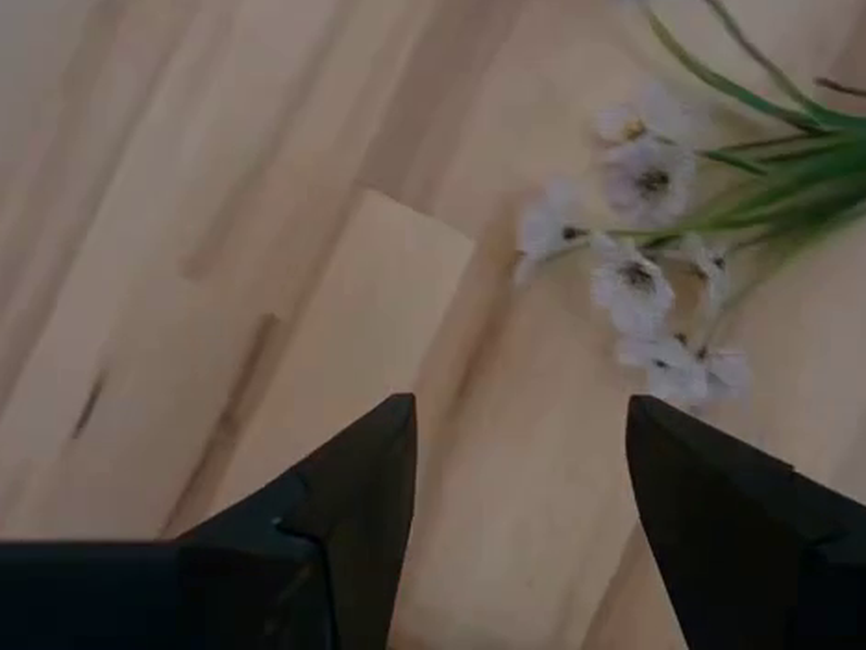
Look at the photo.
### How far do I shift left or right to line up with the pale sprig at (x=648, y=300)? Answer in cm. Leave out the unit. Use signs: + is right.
5.0

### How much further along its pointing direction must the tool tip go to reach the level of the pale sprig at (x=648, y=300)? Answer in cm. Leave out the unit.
10.3

